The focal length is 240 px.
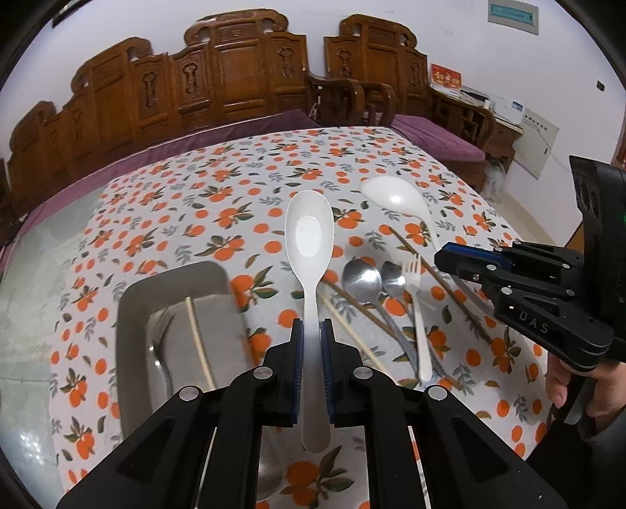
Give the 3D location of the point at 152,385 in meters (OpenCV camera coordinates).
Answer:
(-0.158, 0.117, 0.178)

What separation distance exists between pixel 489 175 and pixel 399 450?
1.819 m

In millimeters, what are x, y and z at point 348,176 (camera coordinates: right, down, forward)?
(66, -166, 418)

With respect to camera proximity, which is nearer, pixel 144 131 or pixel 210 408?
pixel 210 408

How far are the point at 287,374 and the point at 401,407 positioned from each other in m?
0.043

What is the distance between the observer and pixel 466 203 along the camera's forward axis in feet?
1.269

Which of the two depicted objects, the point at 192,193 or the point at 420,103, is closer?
the point at 192,193

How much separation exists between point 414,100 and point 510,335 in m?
1.509

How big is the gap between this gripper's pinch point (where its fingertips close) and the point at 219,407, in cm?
7.2

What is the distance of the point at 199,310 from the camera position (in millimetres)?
236

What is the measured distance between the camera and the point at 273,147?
1.649 feet

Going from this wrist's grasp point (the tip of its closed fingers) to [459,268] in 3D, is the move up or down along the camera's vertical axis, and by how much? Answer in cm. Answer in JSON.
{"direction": "up", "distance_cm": 3.3}

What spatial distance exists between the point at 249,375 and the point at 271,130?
3.370 ft

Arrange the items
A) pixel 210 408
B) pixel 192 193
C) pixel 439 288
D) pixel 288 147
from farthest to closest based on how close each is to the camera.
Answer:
pixel 288 147 > pixel 192 193 > pixel 439 288 > pixel 210 408

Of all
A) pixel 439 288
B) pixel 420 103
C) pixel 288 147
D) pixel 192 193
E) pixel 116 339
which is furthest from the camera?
pixel 420 103

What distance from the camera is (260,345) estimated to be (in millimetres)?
218

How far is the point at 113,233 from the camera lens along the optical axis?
0.320m

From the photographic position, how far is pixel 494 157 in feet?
3.827

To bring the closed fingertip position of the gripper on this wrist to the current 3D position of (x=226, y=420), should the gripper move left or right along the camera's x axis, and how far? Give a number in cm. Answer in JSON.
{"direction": "left", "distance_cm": 2.5}

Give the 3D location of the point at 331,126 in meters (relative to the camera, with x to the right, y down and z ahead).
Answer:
(0.076, -0.565, 0.855)

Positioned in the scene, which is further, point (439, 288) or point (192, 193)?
point (192, 193)

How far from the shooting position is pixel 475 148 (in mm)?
872

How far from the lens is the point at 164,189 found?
0.399 meters

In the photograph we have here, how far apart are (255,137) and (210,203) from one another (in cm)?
29.9

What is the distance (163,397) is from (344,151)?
54.2cm

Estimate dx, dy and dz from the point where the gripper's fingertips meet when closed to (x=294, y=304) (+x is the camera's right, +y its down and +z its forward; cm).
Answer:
(-1.9, 0.5, 11.8)

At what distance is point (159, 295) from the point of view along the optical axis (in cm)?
21.5
